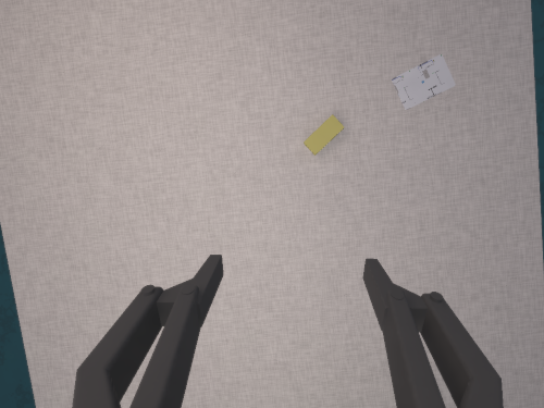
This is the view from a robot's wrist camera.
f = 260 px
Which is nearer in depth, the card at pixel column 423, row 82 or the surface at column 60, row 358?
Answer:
The card at pixel column 423, row 82.
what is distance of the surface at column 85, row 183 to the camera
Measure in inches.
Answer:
18.5 inches.
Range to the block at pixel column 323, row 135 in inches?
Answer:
15.5 inches.
